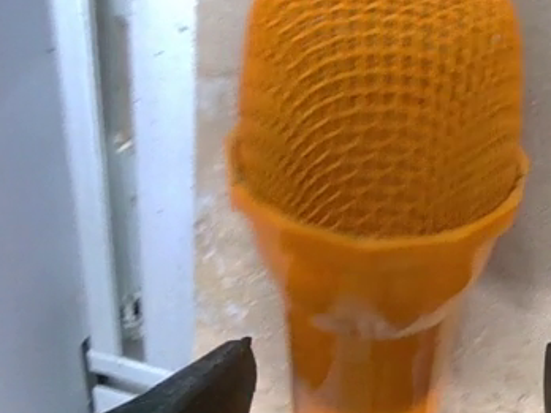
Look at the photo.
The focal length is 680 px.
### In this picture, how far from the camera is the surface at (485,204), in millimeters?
105mm

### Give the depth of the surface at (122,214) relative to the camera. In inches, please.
8.1in

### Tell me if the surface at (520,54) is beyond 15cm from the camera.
no

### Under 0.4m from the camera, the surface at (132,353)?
yes

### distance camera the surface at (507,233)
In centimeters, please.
14.3cm

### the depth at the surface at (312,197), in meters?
0.105m

